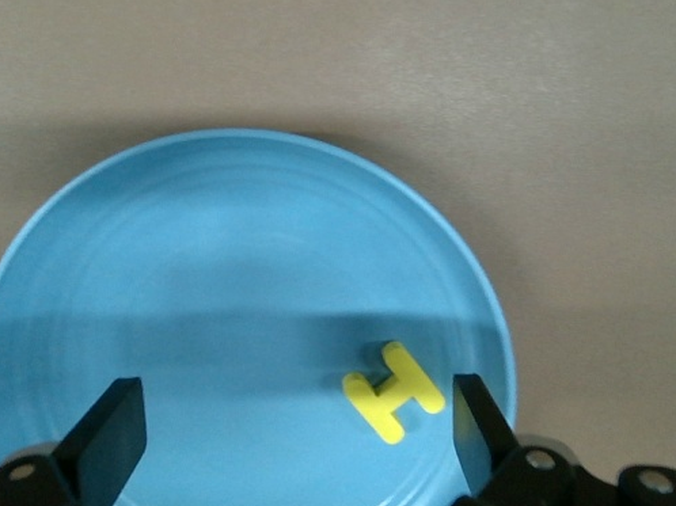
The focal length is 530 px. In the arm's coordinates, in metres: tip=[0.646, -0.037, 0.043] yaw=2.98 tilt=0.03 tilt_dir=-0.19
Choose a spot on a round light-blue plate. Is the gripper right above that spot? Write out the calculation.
Round light-blue plate: pixel (101, 271)
Spot straight below the gripper: (309, 330)
Error right in the image ≈ -0.080 m
Error up in the image ≈ 0.025 m
Image right, in the arm's axes = (cos(yaw), sin(yaw)) = (cos(2.98), sin(2.98)) = (-0.987, 0.161)
Image up, in the arm's axes = (-sin(yaw), cos(yaw)) = (-0.161, -0.987)
Move = error right × image right + error up × image up = -0.080 × (-0.987, 0.161) + 0.025 × (-0.161, -0.987) = (0.075, -0.038) m
Goal = tip + move = (0.646, -0.037) + (0.075, -0.038) = (0.721, -0.075) m
Length of the move = √(0.075² + (-0.038)²) = 0.084 m
Lined up (within 0.02 m)? 0.084 ≥ 0.02, so no
